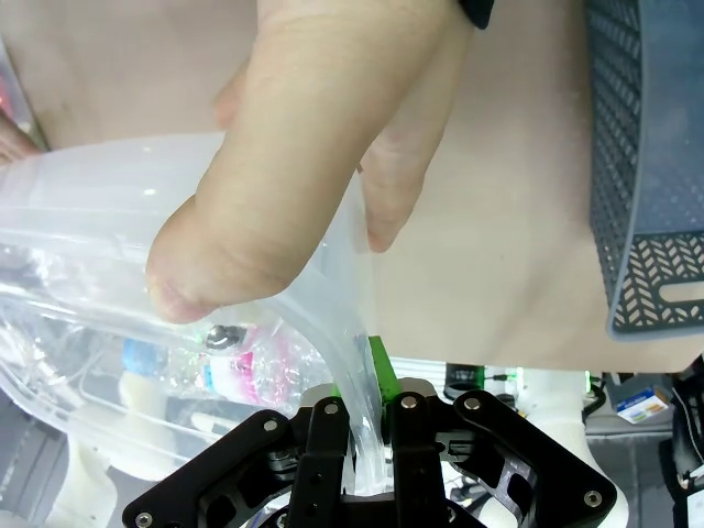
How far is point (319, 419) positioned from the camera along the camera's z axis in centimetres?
10.4

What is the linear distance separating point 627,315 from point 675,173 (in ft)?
0.48

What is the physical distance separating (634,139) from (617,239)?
3.38 inches

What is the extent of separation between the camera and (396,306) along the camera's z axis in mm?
489

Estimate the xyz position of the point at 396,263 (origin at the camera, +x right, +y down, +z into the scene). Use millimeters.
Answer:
(48, -10, 437)

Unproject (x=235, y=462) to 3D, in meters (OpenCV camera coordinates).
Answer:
(-0.029, 0.047, 0.089)

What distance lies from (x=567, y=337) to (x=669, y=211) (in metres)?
0.22

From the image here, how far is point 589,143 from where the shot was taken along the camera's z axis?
11.34 inches

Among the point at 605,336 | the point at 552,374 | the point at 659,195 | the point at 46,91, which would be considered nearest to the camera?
the point at 659,195

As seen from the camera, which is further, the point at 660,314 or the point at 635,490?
the point at 635,490

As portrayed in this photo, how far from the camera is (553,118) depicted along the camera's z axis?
282 mm

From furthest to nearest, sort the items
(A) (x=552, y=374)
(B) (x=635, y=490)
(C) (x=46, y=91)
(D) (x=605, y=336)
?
(B) (x=635, y=490)
(A) (x=552, y=374)
(D) (x=605, y=336)
(C) (x=46, y=91)

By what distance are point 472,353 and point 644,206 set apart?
30.6cm

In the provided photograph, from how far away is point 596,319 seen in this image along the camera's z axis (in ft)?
1.43

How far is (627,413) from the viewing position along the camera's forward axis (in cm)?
136.3

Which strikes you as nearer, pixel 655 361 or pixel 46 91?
pixel 46 91

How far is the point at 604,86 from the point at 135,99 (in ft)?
1.38

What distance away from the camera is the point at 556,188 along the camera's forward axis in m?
0.33

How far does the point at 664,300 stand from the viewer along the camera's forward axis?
0.892 feet

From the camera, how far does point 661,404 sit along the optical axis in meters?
1.26

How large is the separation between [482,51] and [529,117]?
0.223ft

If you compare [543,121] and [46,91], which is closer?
[543,121]

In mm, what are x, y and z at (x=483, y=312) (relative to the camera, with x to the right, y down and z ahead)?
(159, 49, 467)
